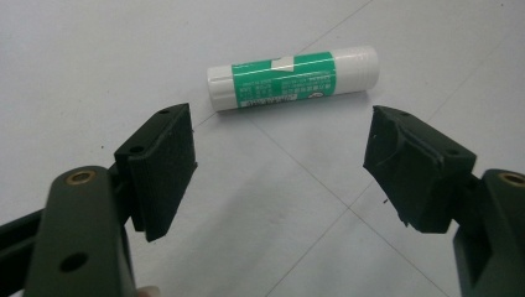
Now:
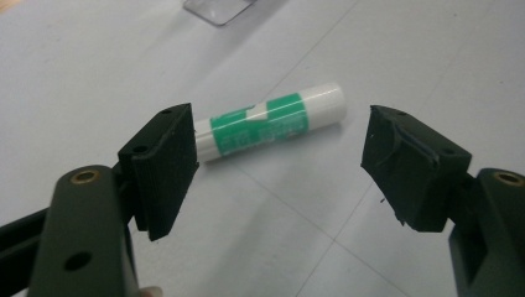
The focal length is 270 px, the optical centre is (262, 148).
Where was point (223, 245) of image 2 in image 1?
[228, 197]
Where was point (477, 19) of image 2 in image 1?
out of view
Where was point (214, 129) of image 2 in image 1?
[235, 75]
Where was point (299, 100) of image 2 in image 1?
[329, 58]
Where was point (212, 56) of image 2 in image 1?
[239, 12]
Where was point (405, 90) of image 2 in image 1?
[440, 70]
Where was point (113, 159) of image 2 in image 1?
[122, 97]
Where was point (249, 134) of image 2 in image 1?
[271, 85]
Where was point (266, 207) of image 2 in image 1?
[279, 165]
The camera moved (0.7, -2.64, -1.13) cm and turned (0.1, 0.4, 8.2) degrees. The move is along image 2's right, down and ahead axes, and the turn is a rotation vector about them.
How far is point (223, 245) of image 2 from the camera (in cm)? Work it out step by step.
In image 1: (228, 197)
Lens distortion: small
With the camera's turn undone = (228, 197) rotated by (-0.1, -0.4, -8.2) degrees = (233, 202)
Shift in y = 202 - 245 = -43 px
Pixels from centre = 202 - 148 = 54 px
Depth = (focal length × move down - pixels from centre × move ahead) / shift = (270 × (-2.64) - 54 × (-1.13)) / (-43) = (-712.8 - (-61.02)) / (-43) = -651.78 / (-43) = 15.2 cm
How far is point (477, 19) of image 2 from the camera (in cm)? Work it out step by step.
In image 1: out of view, so can't triangulate
Depth ≈ 20.9 cm
